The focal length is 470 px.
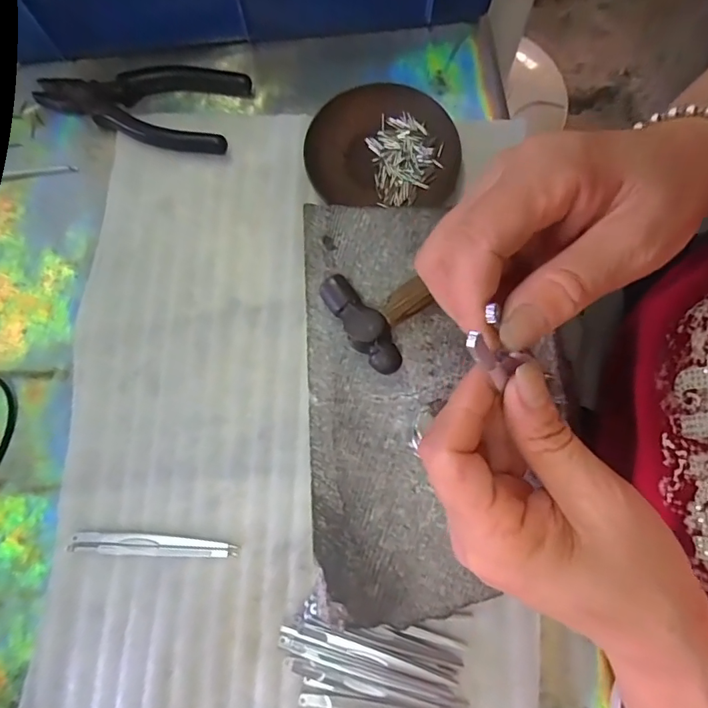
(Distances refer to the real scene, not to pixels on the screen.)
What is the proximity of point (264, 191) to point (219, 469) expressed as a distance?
0.210m

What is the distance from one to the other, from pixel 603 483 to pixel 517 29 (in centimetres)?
100.7

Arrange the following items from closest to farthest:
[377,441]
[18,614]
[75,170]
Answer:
[377,441]
[18,614]
[75,170]

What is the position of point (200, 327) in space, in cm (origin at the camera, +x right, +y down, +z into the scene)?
(-11.3, -2.0, 34.5)

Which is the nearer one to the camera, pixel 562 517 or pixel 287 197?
pixel 562 517

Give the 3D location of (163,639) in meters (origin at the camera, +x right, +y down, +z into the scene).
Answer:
(-0.121, 0.180, 0.297)

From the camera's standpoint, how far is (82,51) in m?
0.381

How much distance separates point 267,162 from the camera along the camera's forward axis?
366 mm

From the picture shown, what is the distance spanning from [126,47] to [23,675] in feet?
1.519

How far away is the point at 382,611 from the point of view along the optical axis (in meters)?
0.253

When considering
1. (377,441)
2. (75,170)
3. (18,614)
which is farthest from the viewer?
(75,170)

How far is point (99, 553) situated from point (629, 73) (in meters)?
1.263

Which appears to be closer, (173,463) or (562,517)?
(562,517)

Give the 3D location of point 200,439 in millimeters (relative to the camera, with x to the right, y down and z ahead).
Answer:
(-107, 59, 327)

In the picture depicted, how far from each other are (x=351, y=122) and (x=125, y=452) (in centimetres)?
29.9

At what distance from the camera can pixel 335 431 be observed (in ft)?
0.893

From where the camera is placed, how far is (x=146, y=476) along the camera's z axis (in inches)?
12.66

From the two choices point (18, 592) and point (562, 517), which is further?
point (18, 592)

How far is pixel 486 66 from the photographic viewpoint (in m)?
0.400

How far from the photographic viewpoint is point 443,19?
1.287 ft

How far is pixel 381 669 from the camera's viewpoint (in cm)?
28.9

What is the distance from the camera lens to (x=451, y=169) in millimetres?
365

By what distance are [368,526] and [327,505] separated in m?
0.026
